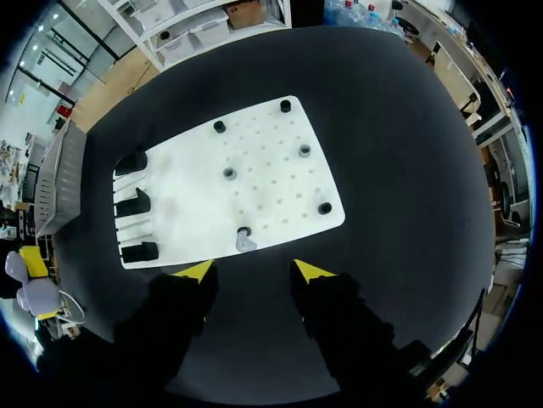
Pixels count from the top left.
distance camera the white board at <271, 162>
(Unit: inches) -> 7.3 in
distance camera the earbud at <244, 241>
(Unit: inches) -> 5.7 in
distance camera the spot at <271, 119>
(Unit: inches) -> 7.6 in
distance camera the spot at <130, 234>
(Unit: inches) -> 7.8 in
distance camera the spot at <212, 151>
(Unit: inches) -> 7.7 in
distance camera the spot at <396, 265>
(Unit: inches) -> 5.9 in
